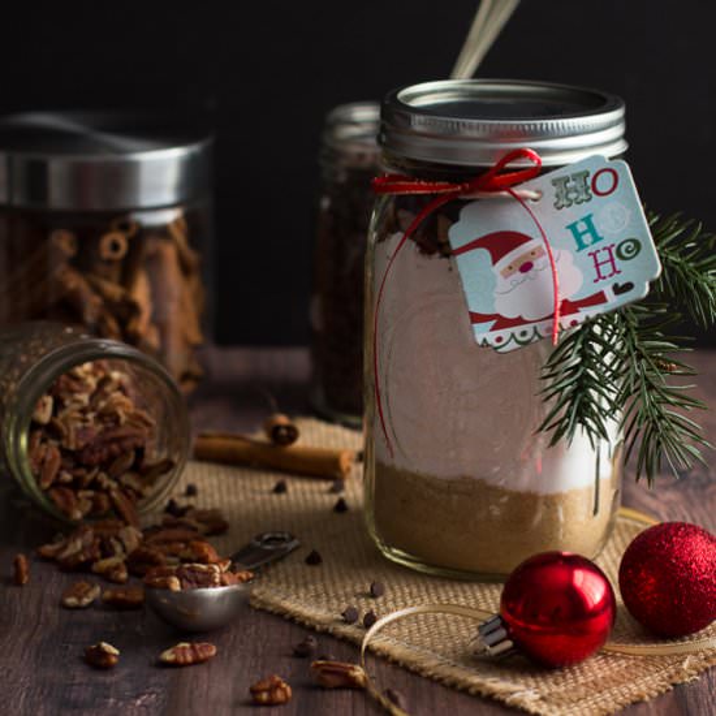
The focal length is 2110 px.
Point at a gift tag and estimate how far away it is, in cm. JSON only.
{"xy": [574, 240], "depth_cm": 77.2}
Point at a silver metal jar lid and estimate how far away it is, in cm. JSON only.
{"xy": [499, 121], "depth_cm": 76.8}
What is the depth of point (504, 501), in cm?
80.8
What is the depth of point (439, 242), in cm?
79.6
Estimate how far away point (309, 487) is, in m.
0.941
